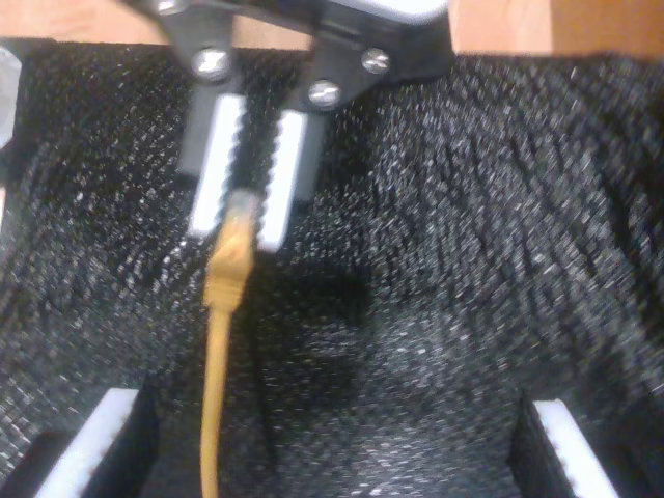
Q1. Depth to point (360, 313), please.
A1. About 449 mm.

Q2. If I'm looking through this camera, how far away is point (342, 363)?
A2. It's roughly 441 mm from the lens.

Q3. the depth at point (2, 163)?
A3. Estimated at 471 mm.

